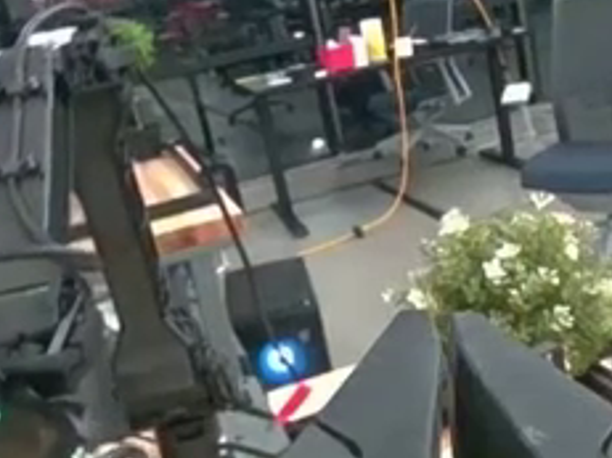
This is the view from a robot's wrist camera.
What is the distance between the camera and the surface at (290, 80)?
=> 4.47 m
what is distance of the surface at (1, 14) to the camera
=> 4.68 m
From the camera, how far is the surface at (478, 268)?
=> 0.64 m
